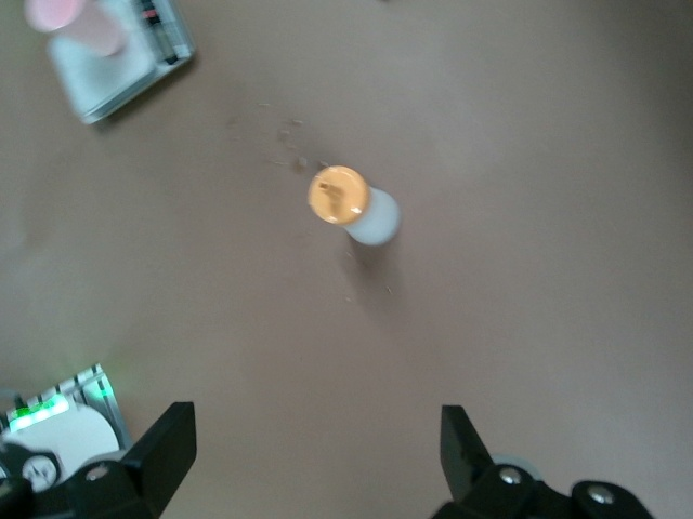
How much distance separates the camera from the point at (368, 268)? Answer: In camera coordinates, the point at (368, 268) has a depth of 53.7 centimeters.
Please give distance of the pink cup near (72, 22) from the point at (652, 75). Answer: The 3D distance between the pink cup near (72, 22) and the point at (652, 75) comes to 69.1 centimeters.
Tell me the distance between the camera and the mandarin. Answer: I can't tell, because I don't see any mandarin.
